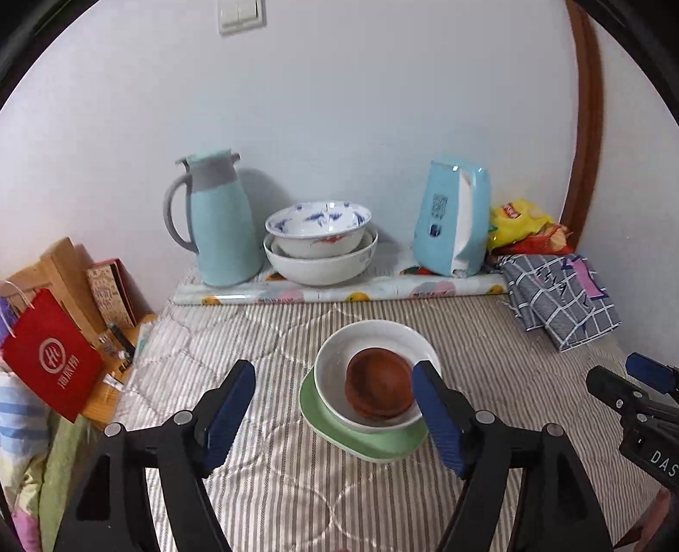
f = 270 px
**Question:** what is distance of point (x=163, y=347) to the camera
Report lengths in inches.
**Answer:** approx. 13.7 inches

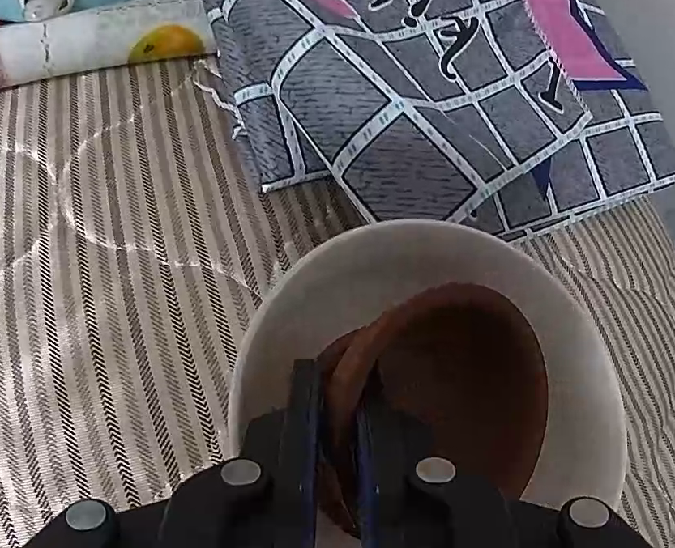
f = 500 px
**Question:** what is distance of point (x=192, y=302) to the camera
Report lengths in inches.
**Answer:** approx. 7.1 inches

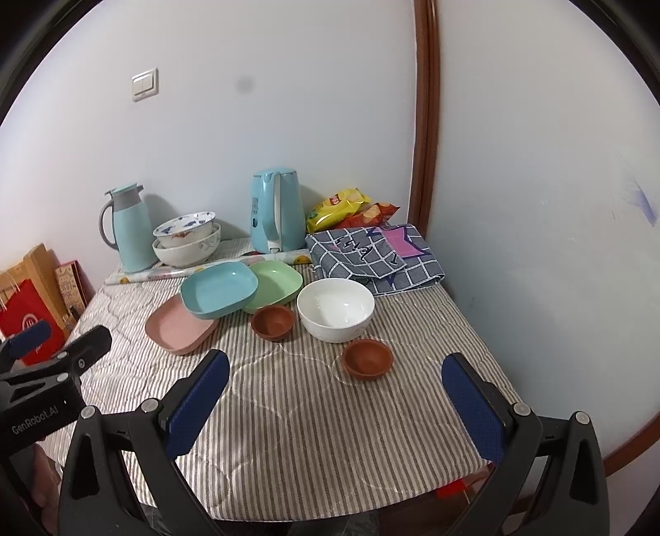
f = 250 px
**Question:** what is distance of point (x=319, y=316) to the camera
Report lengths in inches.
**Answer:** approx. 16.7 inches

